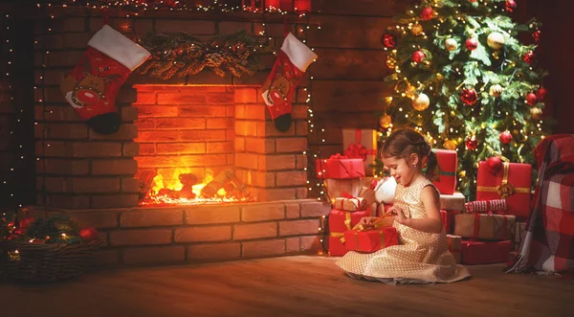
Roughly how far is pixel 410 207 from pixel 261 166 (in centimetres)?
133

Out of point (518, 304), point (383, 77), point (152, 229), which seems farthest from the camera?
point (383, 77)

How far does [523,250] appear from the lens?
5469mm

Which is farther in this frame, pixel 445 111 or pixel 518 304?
pixel 445 111

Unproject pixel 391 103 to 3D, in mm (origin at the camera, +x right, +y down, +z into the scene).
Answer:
(769, -400, 6648)

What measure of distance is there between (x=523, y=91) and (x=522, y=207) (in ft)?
2.91

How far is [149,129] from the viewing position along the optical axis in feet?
20.5

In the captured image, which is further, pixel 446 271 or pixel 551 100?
pixel 551 100

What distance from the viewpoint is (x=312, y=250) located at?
6.22m

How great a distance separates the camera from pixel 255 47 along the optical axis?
5844mm

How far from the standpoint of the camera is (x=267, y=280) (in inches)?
207

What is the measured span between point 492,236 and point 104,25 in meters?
2.78

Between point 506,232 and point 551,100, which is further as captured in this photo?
point 551,100

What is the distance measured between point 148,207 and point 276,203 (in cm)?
88

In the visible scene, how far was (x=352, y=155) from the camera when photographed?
21.2 feet

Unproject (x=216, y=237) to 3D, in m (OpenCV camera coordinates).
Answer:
(-0.46, 0.51, 5.89)

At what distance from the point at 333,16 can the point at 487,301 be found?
9.11 feet

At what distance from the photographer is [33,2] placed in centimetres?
588

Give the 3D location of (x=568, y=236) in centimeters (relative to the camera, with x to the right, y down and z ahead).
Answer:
(166, 46, 534)

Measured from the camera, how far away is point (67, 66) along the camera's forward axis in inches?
220

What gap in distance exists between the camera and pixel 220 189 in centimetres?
625

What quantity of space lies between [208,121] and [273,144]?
0.58 metres

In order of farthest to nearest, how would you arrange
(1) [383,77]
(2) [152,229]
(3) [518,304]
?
(1) [383,77]
(2) [152,229]
(3) [518,304]
